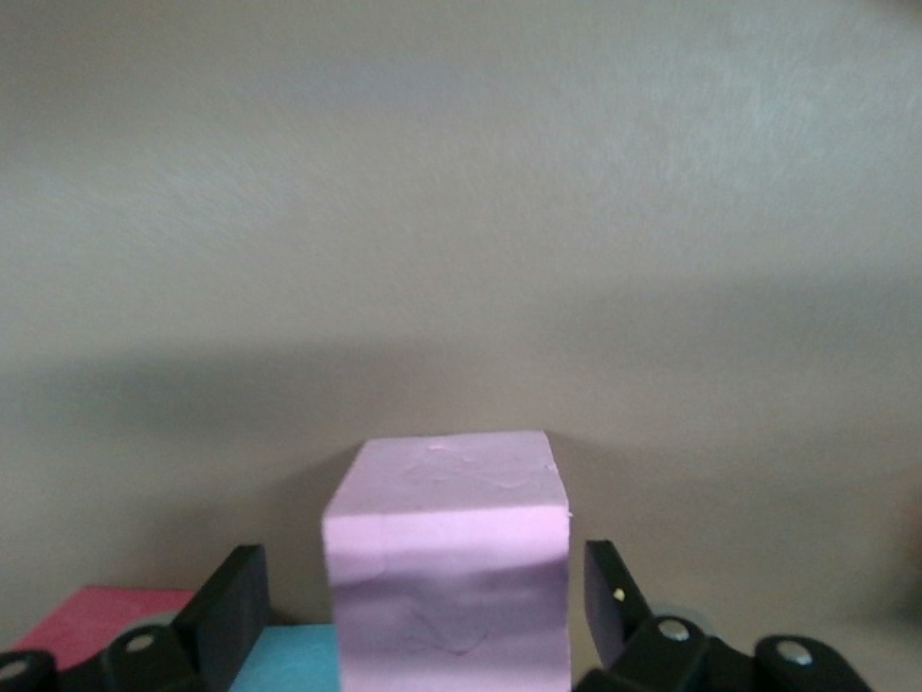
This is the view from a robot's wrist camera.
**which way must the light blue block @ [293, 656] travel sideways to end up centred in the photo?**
right

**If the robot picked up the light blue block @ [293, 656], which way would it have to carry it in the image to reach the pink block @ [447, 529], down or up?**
up

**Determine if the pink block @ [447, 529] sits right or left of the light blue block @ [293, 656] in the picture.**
right

